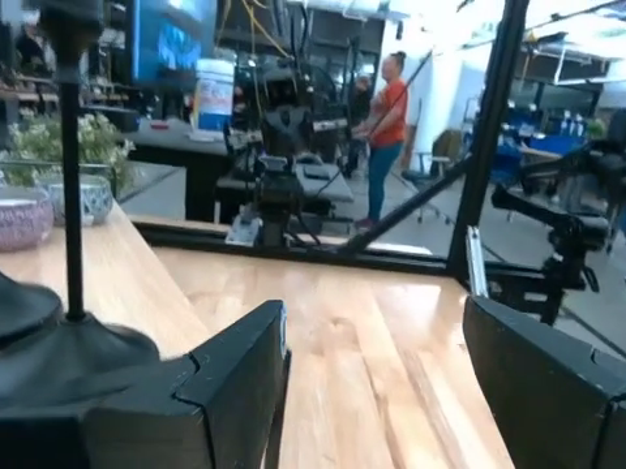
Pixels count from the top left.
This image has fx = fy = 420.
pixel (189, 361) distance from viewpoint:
7.2 centimetres.
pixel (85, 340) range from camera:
17.9 centimetres.
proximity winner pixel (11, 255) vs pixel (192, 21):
Pixel (11, 255).
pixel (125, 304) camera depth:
25.7 centimetres.
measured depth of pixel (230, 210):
114.3 centimetres.
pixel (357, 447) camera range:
36.2 centimetres.
